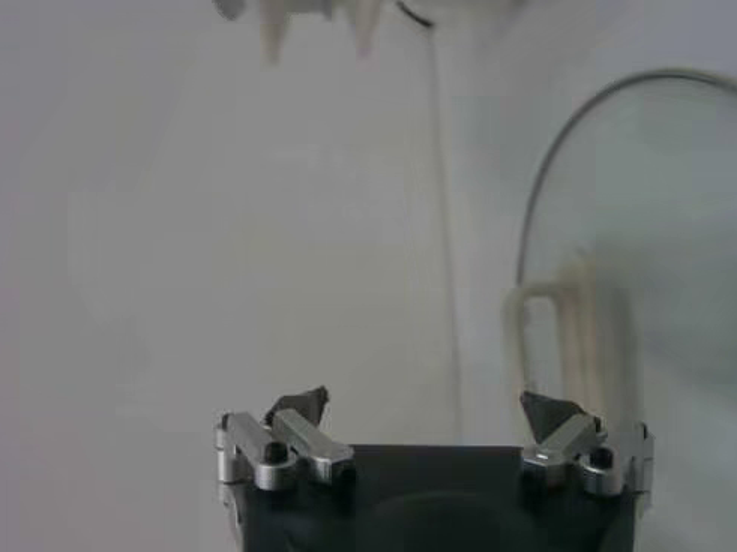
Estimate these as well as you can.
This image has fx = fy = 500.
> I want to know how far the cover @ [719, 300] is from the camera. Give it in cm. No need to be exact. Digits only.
20
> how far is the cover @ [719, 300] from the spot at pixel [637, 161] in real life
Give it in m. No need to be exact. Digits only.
0.09
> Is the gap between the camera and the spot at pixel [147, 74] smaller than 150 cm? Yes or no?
yes
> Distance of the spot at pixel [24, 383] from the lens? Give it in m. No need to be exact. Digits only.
0.60
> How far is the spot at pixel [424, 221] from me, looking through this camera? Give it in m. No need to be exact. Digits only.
0.64
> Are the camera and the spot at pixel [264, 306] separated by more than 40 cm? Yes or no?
yes
